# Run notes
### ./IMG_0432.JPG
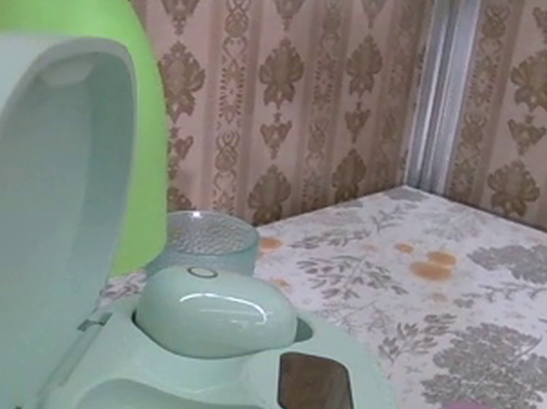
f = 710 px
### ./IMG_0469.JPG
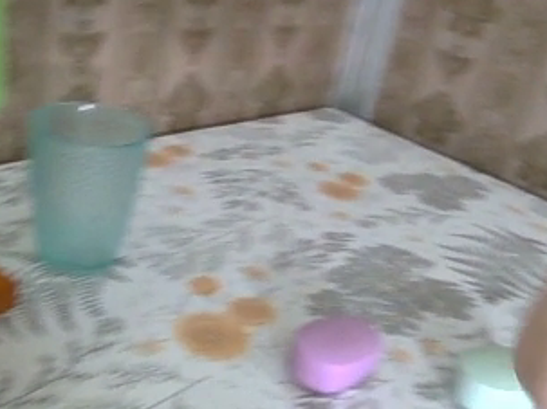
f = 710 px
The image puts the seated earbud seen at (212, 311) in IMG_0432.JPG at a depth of 87 mm.
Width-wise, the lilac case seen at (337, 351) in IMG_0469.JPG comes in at 54 mm.
